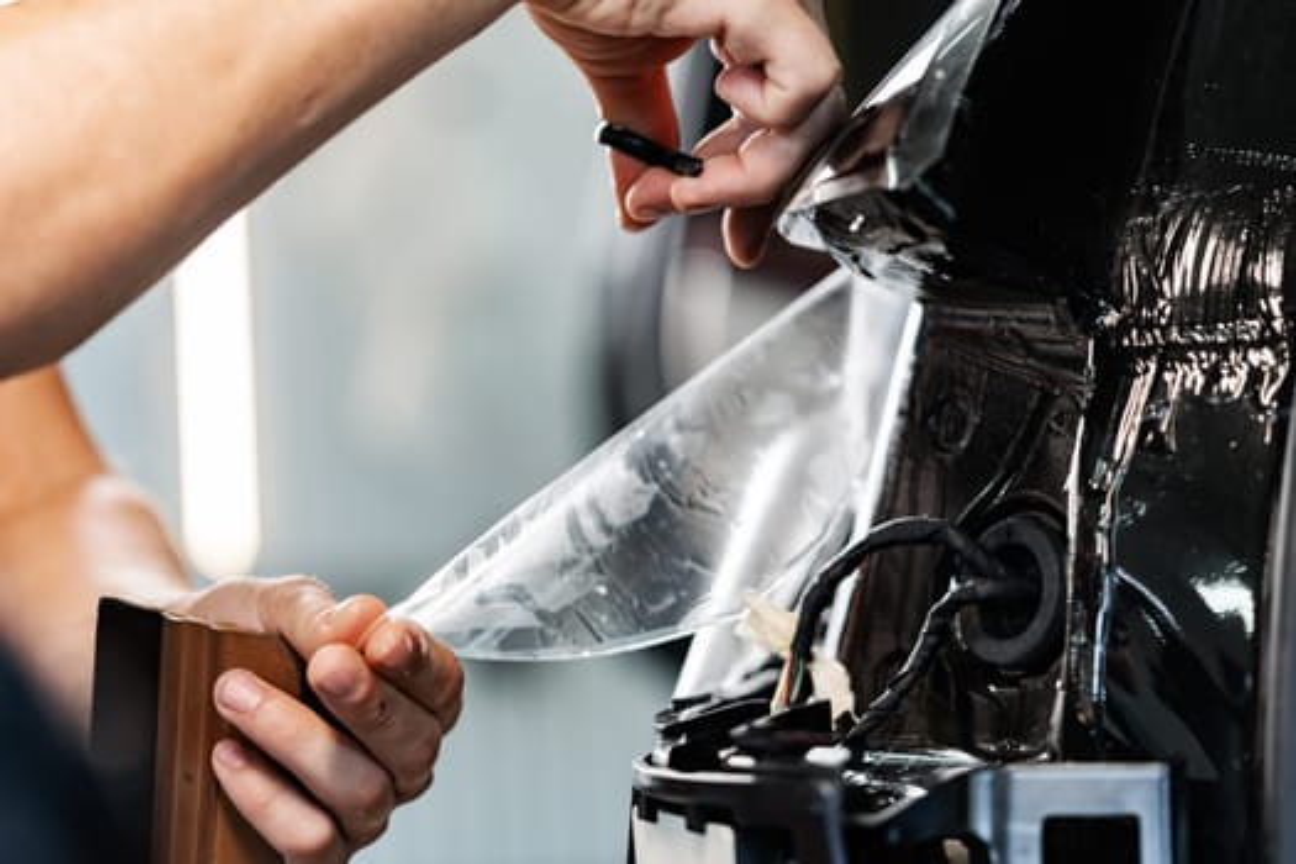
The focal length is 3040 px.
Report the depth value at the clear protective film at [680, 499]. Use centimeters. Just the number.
110.2

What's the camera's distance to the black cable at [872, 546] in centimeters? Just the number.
88.1

